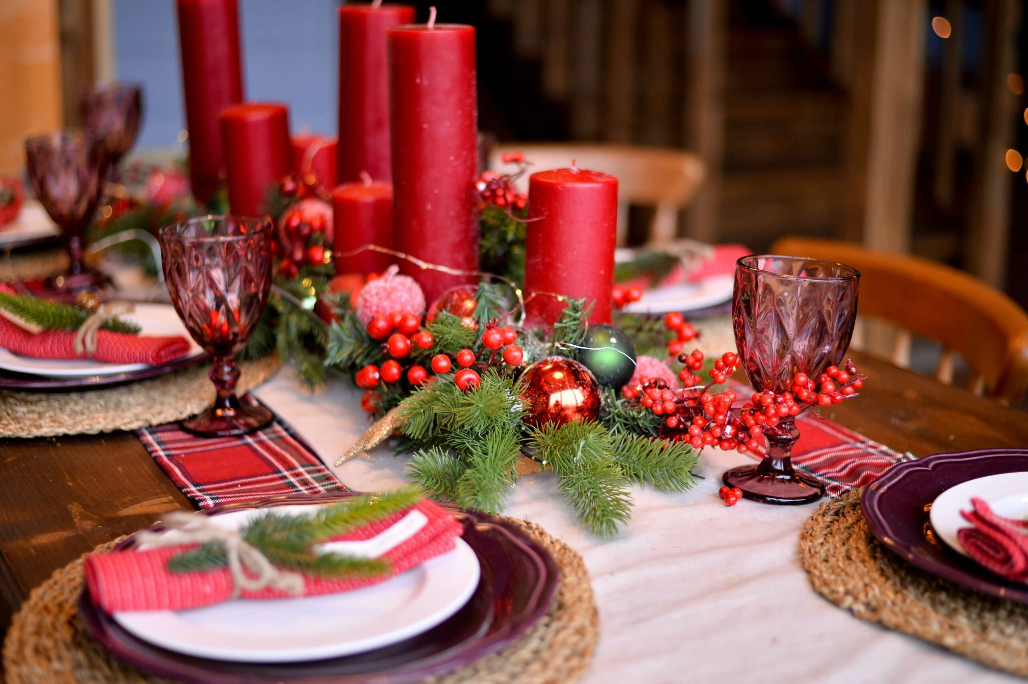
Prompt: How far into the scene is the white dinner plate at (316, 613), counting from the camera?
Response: 877mm

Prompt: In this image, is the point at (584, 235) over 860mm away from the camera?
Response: yes

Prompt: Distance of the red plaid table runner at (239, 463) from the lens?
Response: 1163mm

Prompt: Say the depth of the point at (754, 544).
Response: 1021mm

